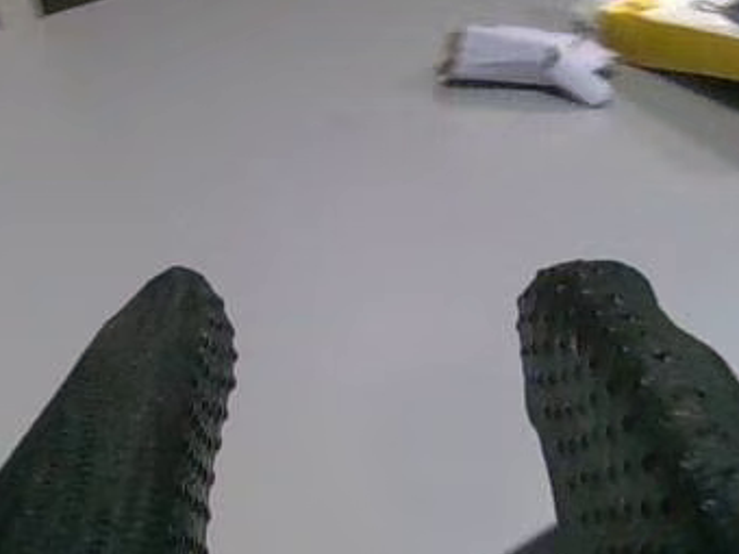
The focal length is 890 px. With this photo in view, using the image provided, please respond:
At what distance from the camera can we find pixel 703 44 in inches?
17.37

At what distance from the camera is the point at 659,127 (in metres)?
0.436

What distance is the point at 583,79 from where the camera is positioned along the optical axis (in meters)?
0.463

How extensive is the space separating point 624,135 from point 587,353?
1.218 ft

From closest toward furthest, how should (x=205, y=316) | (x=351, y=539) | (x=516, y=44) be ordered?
(x=205, y=316)
(x=351, y=539)
(x=516, y=44)

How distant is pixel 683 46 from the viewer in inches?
17.98

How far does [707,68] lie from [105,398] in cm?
43.3

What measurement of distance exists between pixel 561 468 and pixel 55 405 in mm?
49

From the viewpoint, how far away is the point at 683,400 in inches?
2.83

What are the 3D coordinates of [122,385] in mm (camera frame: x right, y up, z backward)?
(-20, -9, -73)

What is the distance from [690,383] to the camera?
74 mm

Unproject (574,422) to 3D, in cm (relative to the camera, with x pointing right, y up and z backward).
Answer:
(2.0, -1.4, -8.8)

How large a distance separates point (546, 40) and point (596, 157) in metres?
0.098

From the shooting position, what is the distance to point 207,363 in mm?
84

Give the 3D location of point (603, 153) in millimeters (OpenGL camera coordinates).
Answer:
(108, 58, -421)

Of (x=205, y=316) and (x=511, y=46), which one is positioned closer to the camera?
(x=205, y=316)

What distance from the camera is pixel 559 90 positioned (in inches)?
19.12

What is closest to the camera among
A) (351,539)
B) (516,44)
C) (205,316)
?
(205,316)

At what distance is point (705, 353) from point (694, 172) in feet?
1.115

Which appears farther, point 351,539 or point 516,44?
point 516,44

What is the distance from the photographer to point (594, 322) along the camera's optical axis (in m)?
0.084
